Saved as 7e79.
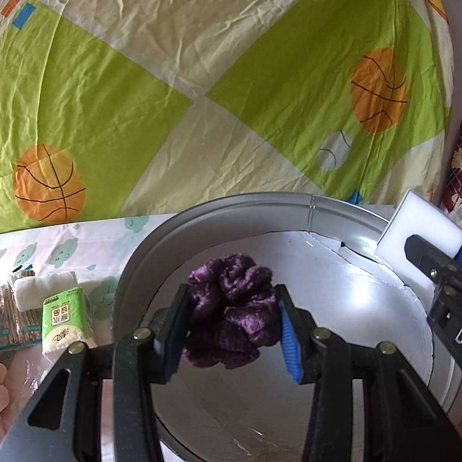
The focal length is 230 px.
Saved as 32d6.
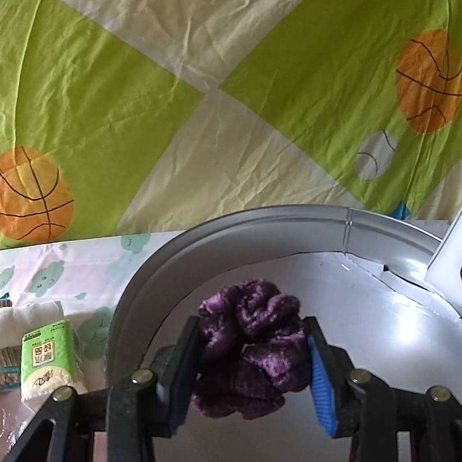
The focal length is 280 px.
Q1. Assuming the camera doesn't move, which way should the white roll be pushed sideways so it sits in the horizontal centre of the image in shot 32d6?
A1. right

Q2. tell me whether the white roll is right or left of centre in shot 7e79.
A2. left

